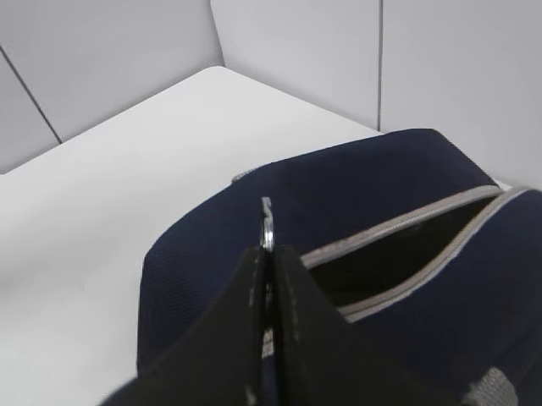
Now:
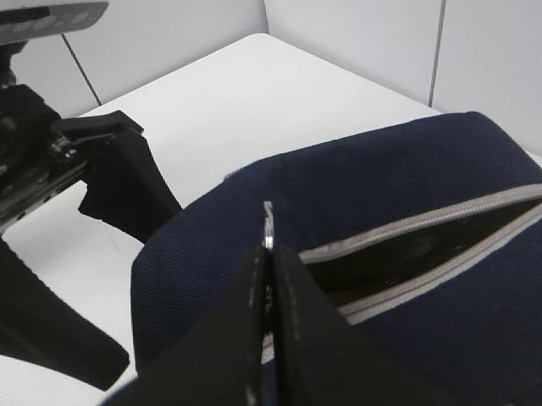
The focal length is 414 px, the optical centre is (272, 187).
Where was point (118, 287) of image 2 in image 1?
[85, 326]
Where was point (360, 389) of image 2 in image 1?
on the gripper
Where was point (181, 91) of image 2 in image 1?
[141, 126]
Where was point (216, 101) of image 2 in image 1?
[176, 133]
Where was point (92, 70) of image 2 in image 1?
[49, 110]
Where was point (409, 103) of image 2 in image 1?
[359, 128]
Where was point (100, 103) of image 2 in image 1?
[60, 140]
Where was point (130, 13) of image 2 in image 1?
[86, 53]
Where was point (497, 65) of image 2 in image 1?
[432, 91]
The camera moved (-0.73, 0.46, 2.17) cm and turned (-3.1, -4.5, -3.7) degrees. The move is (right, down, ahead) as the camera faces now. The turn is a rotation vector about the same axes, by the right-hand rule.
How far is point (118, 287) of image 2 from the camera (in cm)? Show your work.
In image 1: (85, 326)
Lens distortion: small
With the camera's turn undone = (85, 326) rotated by (3.1, 4.5, 3.7) degrees = (118, 287)
Shift in x = 118 − 118 = 0 px, too small to triangulate
Depth ≈ 44.4 cm
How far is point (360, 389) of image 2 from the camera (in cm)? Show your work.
In image 1: it moves with the camera, so can't triangulate
Depth ≈ 5.8 cm
